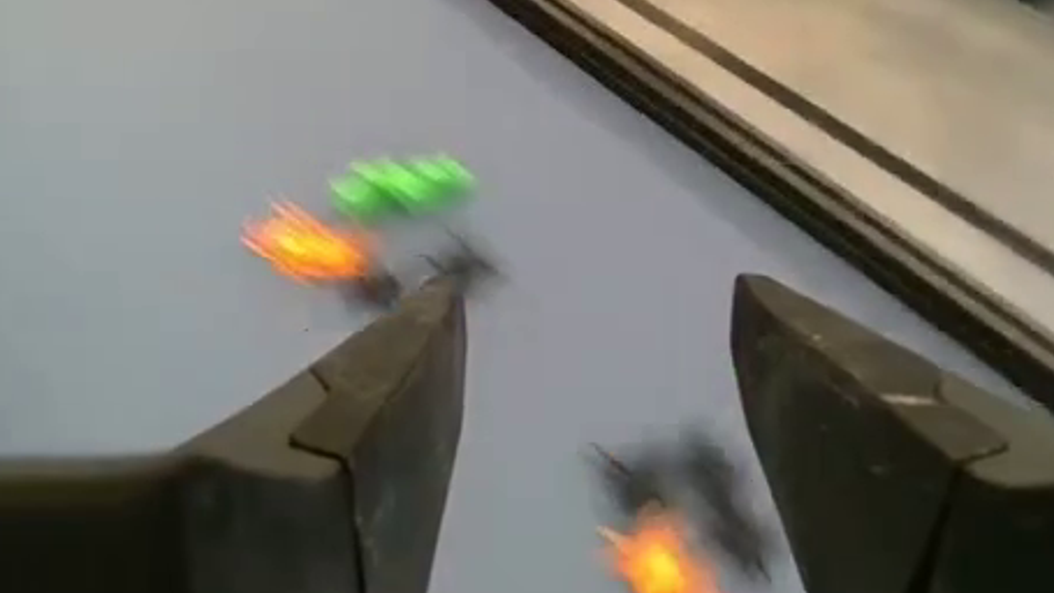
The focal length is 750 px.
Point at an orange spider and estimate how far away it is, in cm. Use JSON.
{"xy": [316, 253], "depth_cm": 30.1}
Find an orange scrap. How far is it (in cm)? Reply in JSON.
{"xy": [665, 575], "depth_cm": 23.2}
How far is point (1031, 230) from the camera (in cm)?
164.0
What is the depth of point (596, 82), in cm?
40.8
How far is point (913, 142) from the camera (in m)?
1.816
